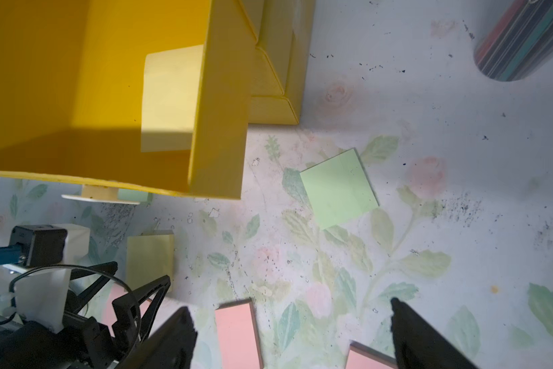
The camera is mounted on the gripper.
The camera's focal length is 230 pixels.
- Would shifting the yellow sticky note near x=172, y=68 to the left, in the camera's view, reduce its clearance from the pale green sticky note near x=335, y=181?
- no
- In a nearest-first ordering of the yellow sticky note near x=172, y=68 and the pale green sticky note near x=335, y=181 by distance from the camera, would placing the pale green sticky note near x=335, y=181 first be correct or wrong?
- wrong
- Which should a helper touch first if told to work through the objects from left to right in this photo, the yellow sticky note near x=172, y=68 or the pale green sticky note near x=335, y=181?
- the yellow sticky note
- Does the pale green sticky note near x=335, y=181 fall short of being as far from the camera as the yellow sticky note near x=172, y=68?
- no
